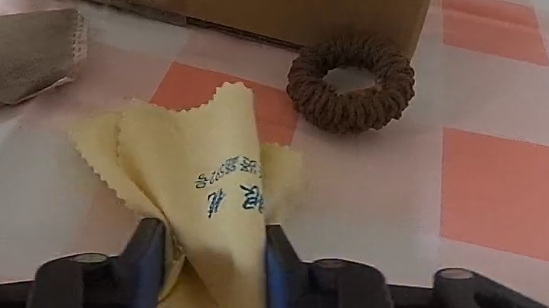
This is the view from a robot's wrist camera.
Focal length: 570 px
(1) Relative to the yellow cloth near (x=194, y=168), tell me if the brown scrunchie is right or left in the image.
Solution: right
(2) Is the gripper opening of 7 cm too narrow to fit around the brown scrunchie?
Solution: Nope.
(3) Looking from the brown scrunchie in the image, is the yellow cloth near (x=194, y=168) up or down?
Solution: down
